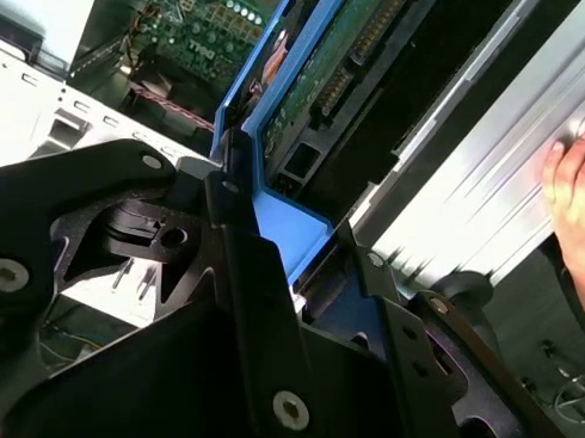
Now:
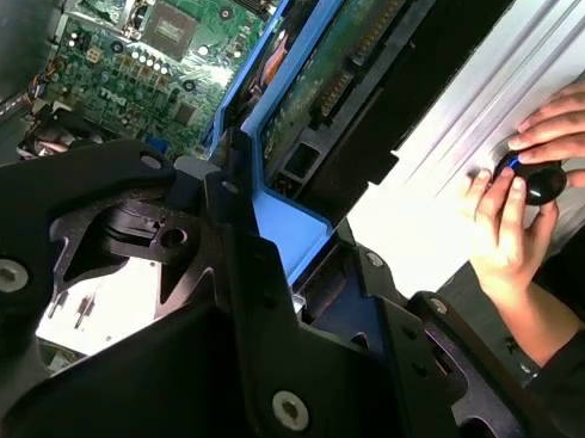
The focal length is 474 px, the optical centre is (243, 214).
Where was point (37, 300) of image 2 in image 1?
on the gripper
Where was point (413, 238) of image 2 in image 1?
[496, 207]
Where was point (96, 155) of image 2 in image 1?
on the gripper
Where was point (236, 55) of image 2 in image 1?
hidden
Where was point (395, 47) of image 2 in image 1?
moved
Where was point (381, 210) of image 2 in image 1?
[465, 177]
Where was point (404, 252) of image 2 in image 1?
[485, 223]
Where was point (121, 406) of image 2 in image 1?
on the gripper
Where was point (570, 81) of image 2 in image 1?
out of view
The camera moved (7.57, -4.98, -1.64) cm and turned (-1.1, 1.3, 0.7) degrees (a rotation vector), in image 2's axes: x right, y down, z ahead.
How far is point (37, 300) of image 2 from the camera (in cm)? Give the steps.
Same point in image 1: it moves with the camera, so can't triangulate
Depth by eye: about 6.7 cm
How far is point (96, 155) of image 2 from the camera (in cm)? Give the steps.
Same point in image 1: it moves with the camera, so can't triangulate
Depth by eye: about 10.2 cm
